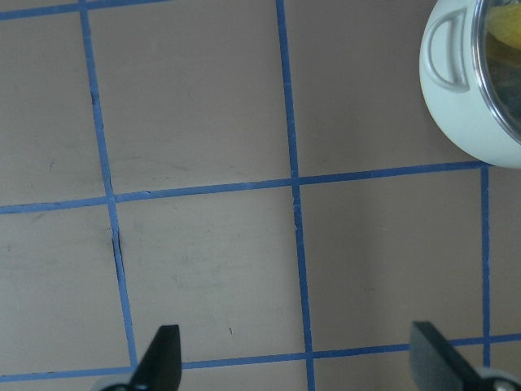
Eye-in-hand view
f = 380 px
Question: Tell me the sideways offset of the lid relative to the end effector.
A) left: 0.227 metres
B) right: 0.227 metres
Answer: B

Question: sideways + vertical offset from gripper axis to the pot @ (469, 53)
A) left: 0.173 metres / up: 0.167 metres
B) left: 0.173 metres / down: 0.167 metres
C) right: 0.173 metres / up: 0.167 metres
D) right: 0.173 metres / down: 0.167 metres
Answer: C

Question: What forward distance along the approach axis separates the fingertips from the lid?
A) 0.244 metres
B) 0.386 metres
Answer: A

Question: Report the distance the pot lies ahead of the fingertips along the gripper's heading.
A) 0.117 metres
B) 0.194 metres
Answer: B

